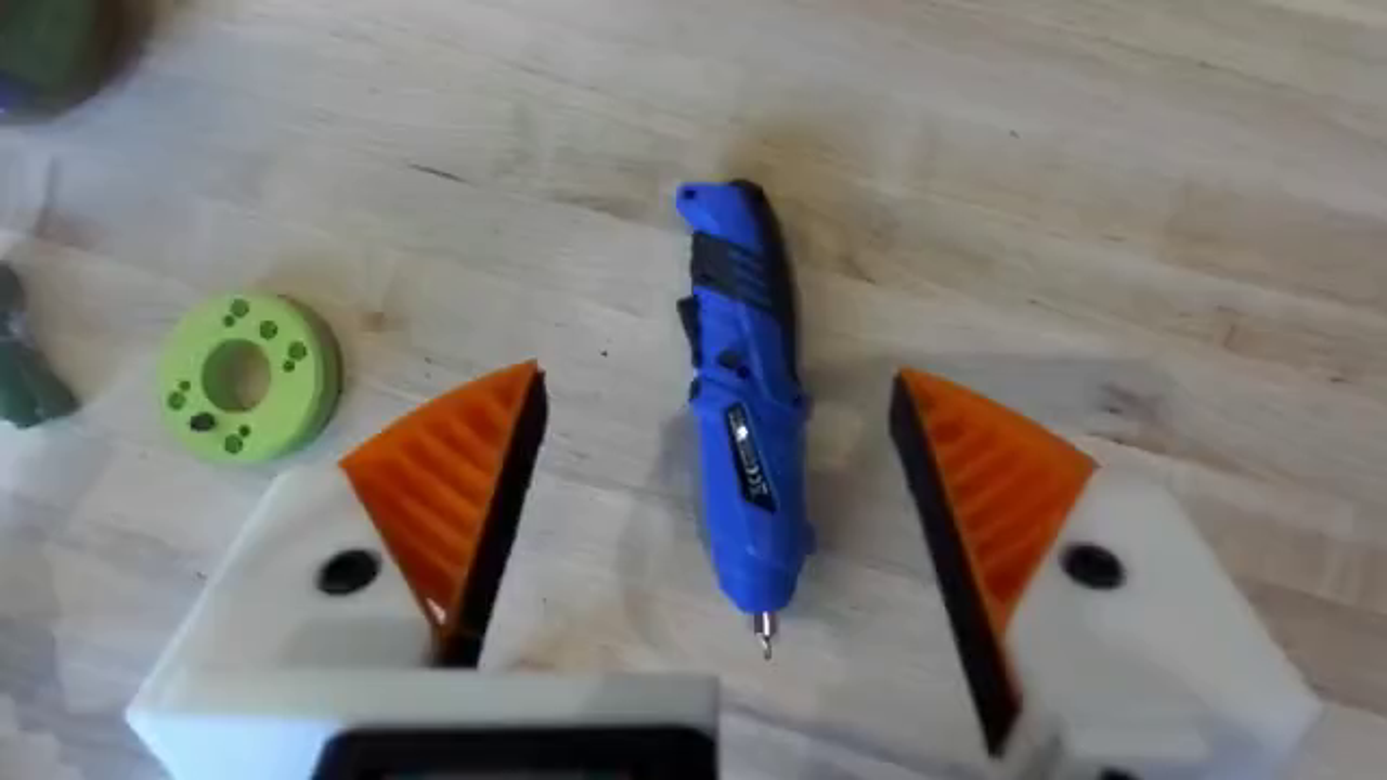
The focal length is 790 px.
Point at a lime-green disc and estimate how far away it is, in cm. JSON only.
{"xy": [248, 358], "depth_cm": 41.9}
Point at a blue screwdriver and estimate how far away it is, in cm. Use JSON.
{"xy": [748, 401], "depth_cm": 36.0}
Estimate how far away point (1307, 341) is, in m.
0.381
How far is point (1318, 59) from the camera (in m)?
0.387
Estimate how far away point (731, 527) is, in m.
0.358
